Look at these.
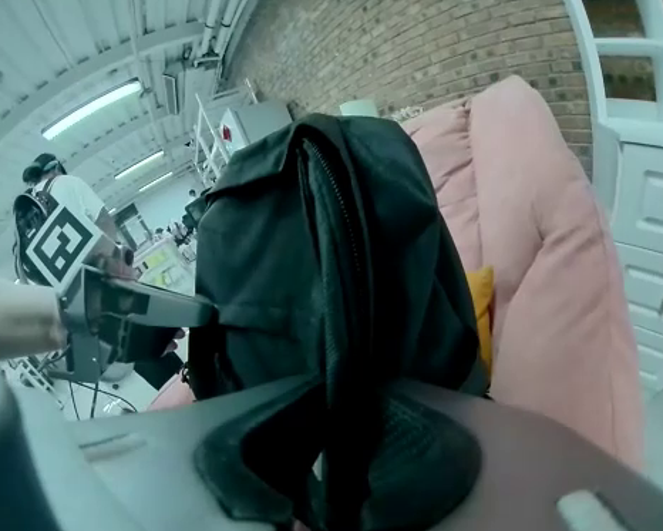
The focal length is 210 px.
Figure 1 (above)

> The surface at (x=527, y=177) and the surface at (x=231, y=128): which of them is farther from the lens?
surface at (x=231, y=128)
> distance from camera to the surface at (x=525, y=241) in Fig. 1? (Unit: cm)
22.3
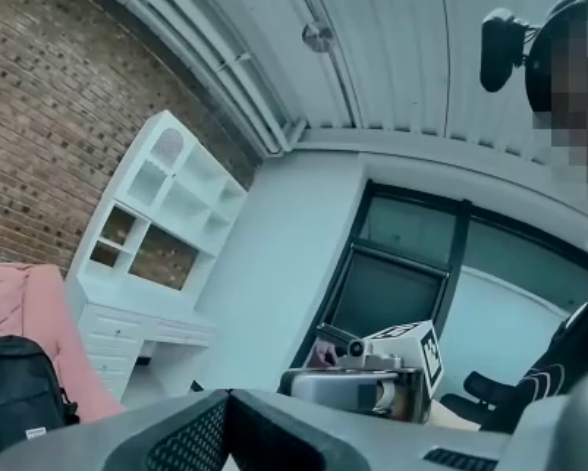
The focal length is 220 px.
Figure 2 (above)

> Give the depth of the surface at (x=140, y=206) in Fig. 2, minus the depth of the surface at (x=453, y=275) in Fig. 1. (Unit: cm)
96.9
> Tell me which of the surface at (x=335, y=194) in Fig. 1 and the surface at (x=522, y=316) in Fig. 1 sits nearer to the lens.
surface at (x=335, y=194) in Fig. 1
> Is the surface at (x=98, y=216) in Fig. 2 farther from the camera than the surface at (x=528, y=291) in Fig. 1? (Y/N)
Y
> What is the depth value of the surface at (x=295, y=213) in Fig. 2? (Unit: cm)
196.4
